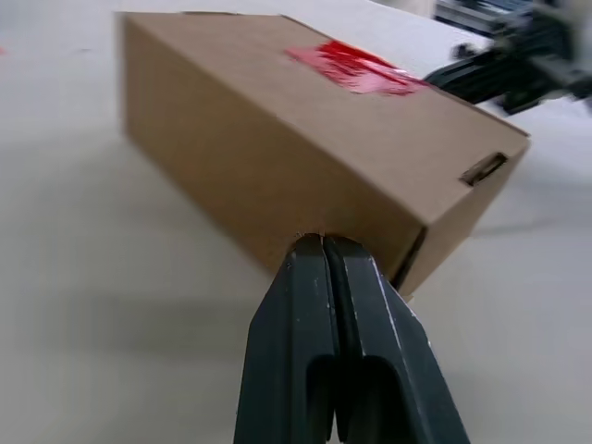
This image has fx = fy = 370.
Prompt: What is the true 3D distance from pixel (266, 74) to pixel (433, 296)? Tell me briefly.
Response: 10.5cm or so.

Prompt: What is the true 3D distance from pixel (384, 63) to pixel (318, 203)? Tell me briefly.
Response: 11.1cm or so.

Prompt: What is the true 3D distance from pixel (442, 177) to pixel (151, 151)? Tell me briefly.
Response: 12.6cm or so.

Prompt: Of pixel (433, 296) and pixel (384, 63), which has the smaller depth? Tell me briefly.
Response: Pixel (433, 296) sits closer.

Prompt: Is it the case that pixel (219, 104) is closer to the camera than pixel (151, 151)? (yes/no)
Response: Yes

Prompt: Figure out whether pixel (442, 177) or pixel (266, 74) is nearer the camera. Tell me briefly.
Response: Pixel (442, 177) is nearer.

